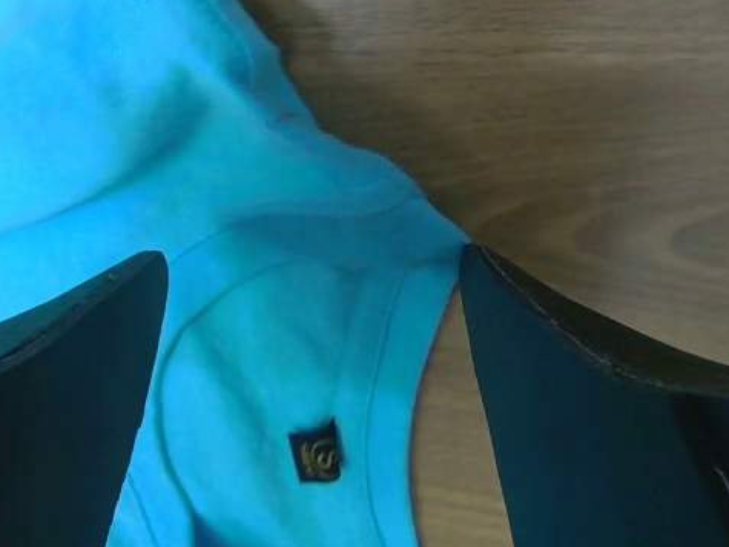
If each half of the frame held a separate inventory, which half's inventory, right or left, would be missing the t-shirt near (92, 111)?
right
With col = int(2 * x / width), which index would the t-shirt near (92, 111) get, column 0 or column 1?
column 0
